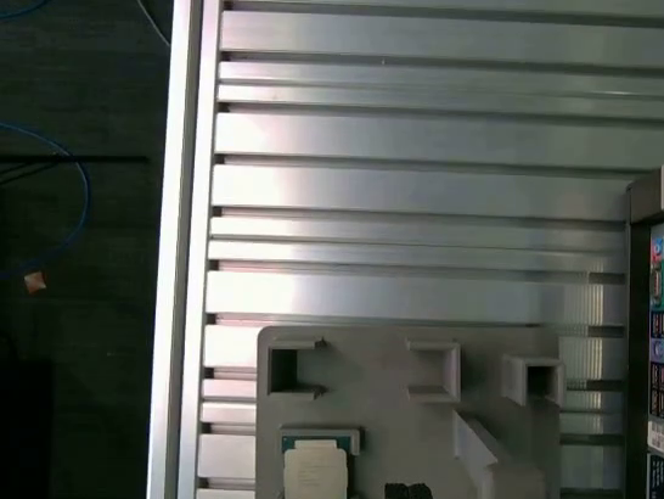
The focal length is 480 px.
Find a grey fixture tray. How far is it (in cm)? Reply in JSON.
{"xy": [488, 441], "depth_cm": 26.7}
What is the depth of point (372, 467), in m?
0.34
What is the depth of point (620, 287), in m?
0.36
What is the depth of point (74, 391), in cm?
118.3
